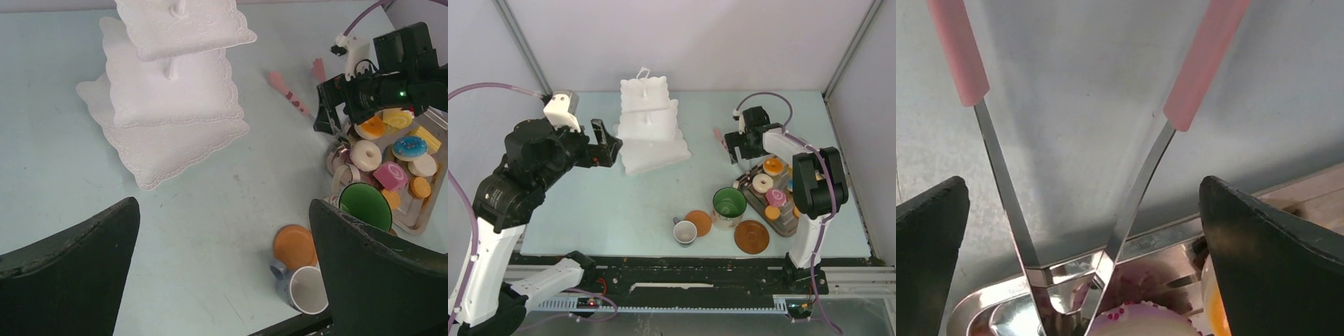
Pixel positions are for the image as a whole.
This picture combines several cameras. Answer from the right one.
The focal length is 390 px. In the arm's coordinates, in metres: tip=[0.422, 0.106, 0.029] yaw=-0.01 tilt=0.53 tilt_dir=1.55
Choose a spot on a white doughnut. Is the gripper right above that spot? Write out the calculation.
White doughnut: at (1139, 333)
Spot straight below the gripper: (1081, 161)
Gap right in the picture ≈ 0.025 m
Gap up in the picture ≈ -0.075 m
Picture right, in the arm's axes = (cos(yaw), sin(yaw)) = (cos(-0.01), sin(-0.01)) = (1.000, -0.010)
Picture up, in the arm's axes = (-sin(yaw), cos(yaw)) = (0.010, 1.000)
Move = gap right × picture right + gap up × picture up = 0.025 × (1.000, -0.010) + (-0.075) × (0.010, 1.000) = (0.024, -0.075) m
Goal = tip + move = (0.422, 0.106) + (0.024, -0.075) = (0.446, 0.031) m
Length of the move = √(0.024² + (-0.075)²) = 0.079 m
Lined up (within 0.02 m)? 0.079 ≥ 0.02, so no
